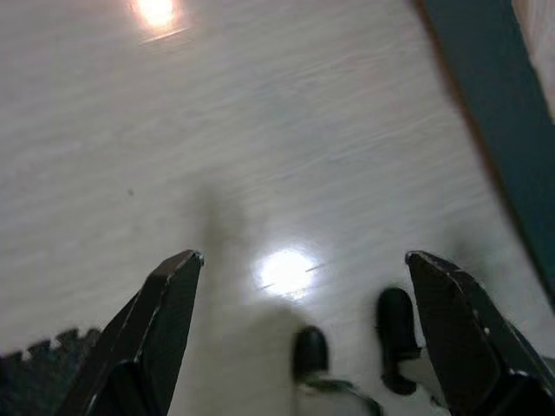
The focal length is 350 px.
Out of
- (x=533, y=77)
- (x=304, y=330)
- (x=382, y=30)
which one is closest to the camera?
(x=533, y=77)

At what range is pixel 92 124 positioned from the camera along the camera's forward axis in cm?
81.5

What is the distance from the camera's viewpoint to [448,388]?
8.5 centimetres

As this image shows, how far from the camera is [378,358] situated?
63.8 cm

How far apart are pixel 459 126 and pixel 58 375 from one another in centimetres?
94.4

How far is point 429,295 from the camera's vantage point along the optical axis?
100mm

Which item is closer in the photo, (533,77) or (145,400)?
(145,400)

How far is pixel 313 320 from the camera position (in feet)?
2.143

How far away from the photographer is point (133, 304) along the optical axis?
79mm

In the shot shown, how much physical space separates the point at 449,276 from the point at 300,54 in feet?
2.682

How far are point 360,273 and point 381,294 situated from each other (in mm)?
55

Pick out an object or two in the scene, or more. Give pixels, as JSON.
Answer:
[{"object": "pale floor", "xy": [261, 130]}]

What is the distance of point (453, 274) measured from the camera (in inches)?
3.51

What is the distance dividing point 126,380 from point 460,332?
0.072 m

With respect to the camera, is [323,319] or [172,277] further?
[323,319]

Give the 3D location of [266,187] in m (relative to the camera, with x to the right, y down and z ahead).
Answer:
(-0.028, -0.037, 0.722)

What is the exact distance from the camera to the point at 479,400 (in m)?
0.074

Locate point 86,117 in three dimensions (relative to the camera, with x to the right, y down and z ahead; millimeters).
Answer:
(-453, -206, 821)
